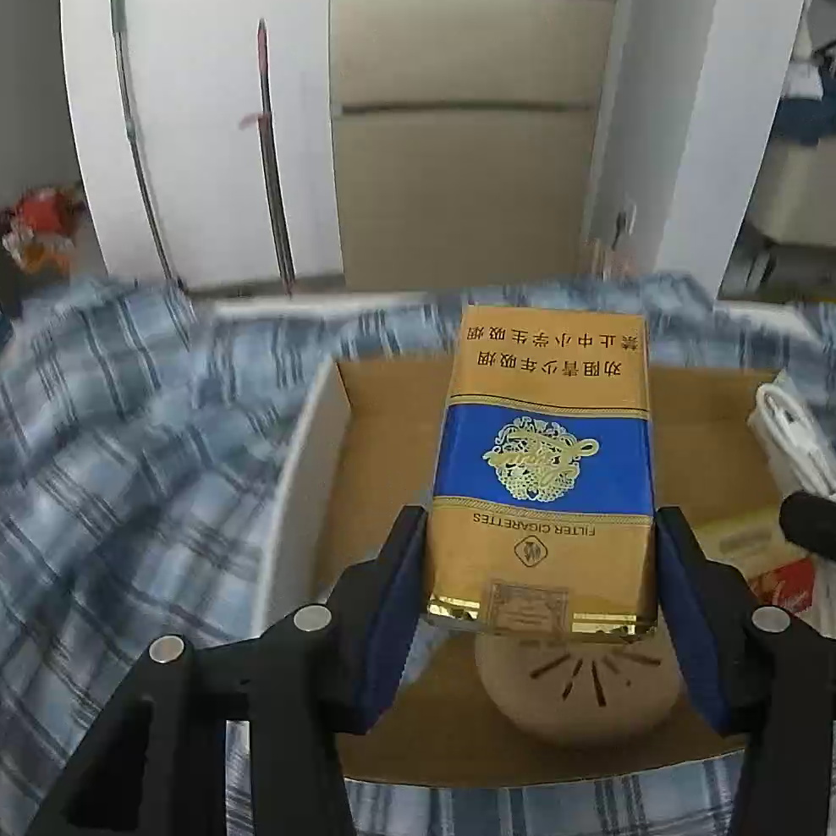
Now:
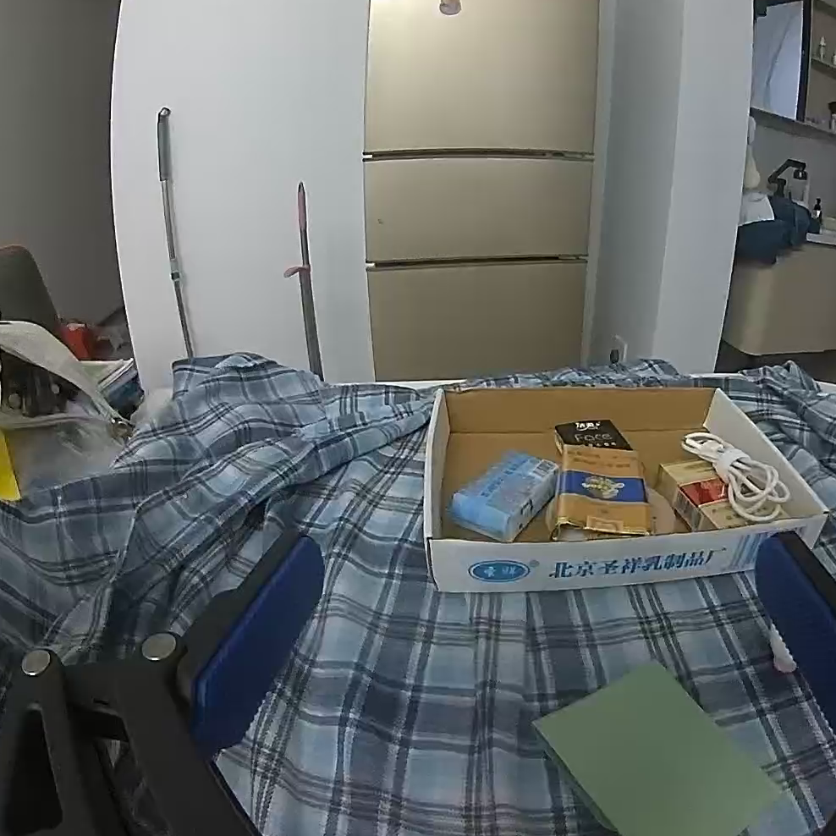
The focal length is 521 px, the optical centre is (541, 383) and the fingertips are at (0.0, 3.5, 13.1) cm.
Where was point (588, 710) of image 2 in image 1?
out of view
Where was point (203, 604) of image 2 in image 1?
[24, 736]
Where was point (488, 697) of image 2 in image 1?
out of view
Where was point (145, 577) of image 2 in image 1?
out of view
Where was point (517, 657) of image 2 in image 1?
out of view
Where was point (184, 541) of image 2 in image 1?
out of view
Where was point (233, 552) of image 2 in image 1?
[54, 646]
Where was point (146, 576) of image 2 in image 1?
out of view
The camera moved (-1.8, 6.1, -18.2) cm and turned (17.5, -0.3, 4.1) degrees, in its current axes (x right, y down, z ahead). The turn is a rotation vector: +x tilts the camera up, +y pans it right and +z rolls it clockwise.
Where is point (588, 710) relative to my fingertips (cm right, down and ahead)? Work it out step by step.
Match in image 1: out of view, so can't triangulate
Estimated depth ~ 19.5 cm
Right of the camera ~ 2.1 cm
Down from the camera ~ 14.3 cm
Offset = (right, down, depth) - fingertips = (2.1, 14.3, 19.5) - (0.0, 3.5, 13.1) = (2.1, 10.8, 6.4) cm
Would closing now pinch that exact spot? no
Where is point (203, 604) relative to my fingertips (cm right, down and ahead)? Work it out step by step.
Match in image 1: (24, 736)
Lens distortion: too large to triangulate
Estimated depth ~ 22.1 cm
Right of the camera ~ -18.4 cm
Down from the camera ~ 12.1 cm
Offset = (right, down, depth) - fingertips = (-18.4, 12.1, 22.1) - (0.0, 3.5, 13.1) = (-18.4, 8.6, 9.0) cm
Would closing now pinch that exact spot? no
